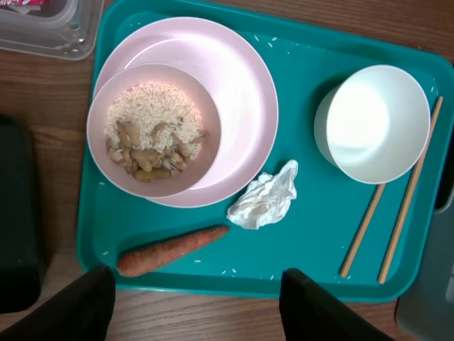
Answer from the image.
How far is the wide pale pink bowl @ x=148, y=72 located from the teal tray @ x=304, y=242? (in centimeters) 26 cm
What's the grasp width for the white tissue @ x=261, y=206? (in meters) 0.05 m
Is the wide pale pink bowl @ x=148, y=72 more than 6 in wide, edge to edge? no
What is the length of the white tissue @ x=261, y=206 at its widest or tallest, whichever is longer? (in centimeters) 9 cm
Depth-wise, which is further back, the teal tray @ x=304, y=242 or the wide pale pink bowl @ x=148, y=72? the teal tray
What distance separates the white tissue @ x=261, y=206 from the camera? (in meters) 0.33 m
